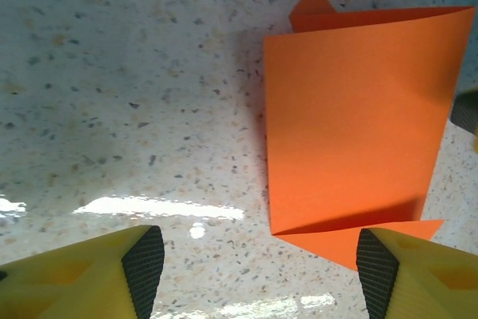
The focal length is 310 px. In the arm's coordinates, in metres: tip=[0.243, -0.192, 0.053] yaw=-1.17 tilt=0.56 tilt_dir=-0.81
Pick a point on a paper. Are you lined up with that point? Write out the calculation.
Paper: at (360, 119)
Going straight down, the gripper lands at: (206, 182)
Gap right in the picture ≈ 0.062 m
Gap up in the picture ≈ 0.025 m
Picture right, in the arm's axes = (cos(yaw), sin(yaw)) = (cos(-1.17), sin(-1.17)) = (0.390, -0.921)
Picture up, in the arm's axes = (-sin(yaw), cos(yaw)) = (0.921, 0.390)
Move = gap right · picture right + gap up · picture up = 0.062 · (0.390, -0.921) + 0.025 · (0.921, 0.390) = (0.047, -0.047) m
New position = tip + move = (0.243, -0.192) + (0.047, -0.047) = (0.290, -0.239) m
Length of the move = √(0.047² + (-0.047)²) = 0.066 m
Lined up (within 0.02 m)? 0.066 ≥ 0.02, so no
